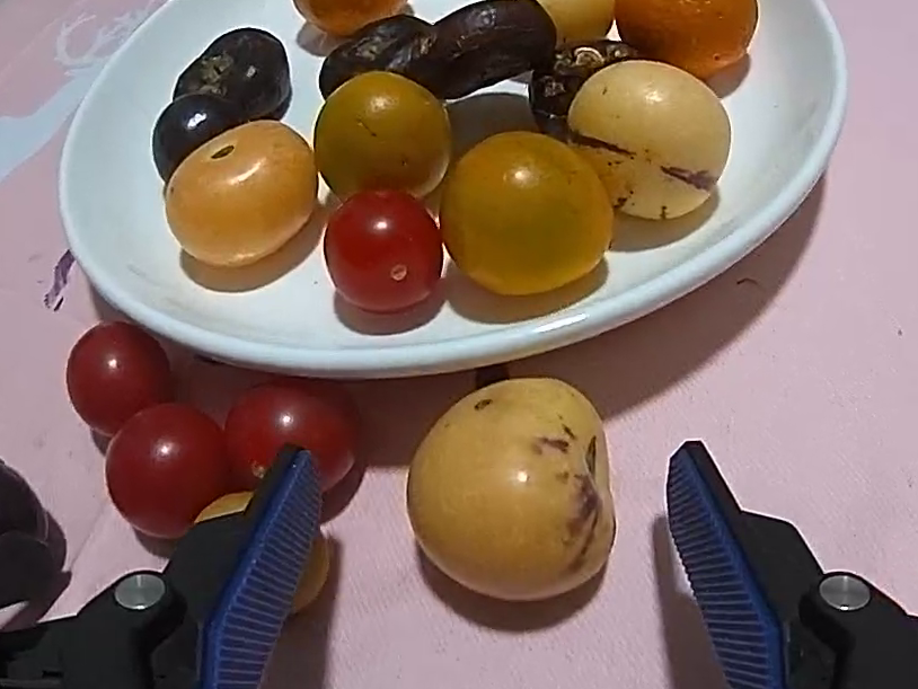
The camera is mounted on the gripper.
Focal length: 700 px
> Getting the yellow pear to the white plate @ (812, 98) means moving it which way on screen, right or left?
Right
> Hey, can you tell me whether the white plate @ (812, 98) is closer to the camera or farther from it than the yellow pear?
Farther
> Toward the yellow pear, does the white plate @ (812, 98) need to move up or down in the image?
Down
> Looking at this image, is the yellow pear too wide for a gripper whose fingers open to 1 inch?
Yes
